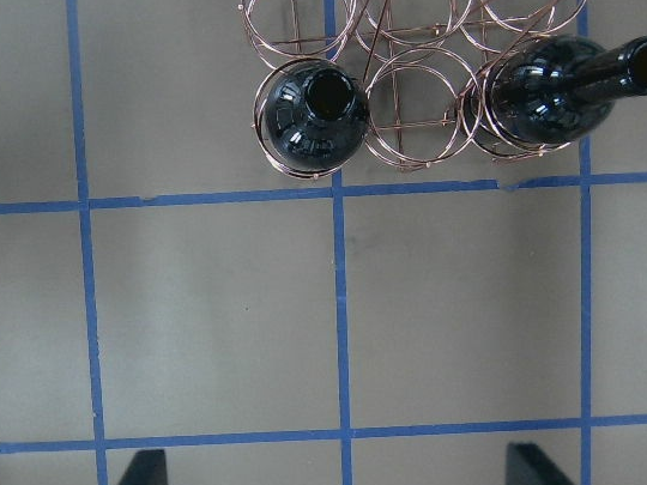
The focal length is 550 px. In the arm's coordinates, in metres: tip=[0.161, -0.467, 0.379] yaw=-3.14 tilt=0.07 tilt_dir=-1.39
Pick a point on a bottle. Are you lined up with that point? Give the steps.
Bottle: at (316, 107)
Spot straight below the gripper: (310, 305)
Offset right in the image ~ 0.000 m
Offset up in the image ~ 0.130 m
Image right, in the arm's axes = (cos(yaw), sin(yaw)) = (cos(-3.14), sin(-3.14)) = (-1.000, -0.002)
Image up, in the arm's axes = (-sin(yaw), cos(yaw)) = (0.002, -1.000)
Move = offset right * image right + offset up * image up = 0.000 * (-1.000, -0.002) + 0.130 * (0.002, -1.000) = (0.000, -0.130) m
Goal = tip + move = (0.161, -0.467) + (0.000, -0.130) = (0.161, -0.597) m
Length of the move = sqrt(0.000**2 + (-0.130)**2) = 0.130 m
Lined up (within 0.02 m)? 0.130 >= 0.02, so no
